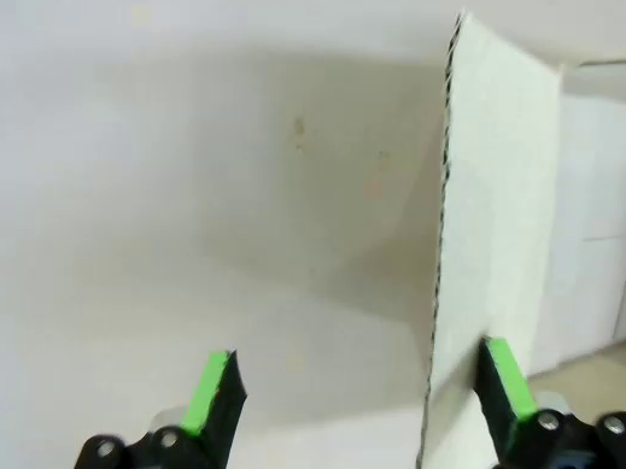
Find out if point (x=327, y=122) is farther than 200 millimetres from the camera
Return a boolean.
True
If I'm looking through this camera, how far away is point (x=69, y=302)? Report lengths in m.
0.244 metres, roughly.
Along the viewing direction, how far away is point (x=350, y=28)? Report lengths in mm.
It's roughly 245 millimetres from the lens.
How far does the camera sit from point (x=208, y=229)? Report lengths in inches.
10.0 inches, roughly.
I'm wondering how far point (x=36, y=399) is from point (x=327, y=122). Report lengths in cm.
About 27.6 centimetres.
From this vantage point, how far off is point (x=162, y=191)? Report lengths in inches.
That's 9.6 inches.
